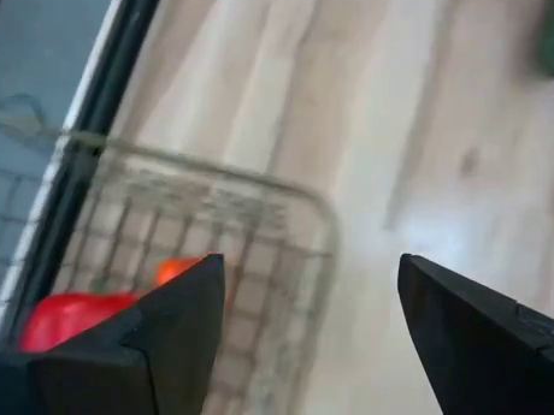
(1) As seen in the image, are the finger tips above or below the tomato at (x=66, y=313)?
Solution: The finger tips appear above the tomato at (x=66, y=313) in the image.
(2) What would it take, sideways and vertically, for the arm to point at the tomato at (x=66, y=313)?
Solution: About 13.8 centimeters left and 8.8 centimeters down.
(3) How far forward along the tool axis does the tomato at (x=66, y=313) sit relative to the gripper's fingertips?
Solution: Approximately 10.0 centimeters.
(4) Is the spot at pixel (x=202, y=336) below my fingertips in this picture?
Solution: Yes.
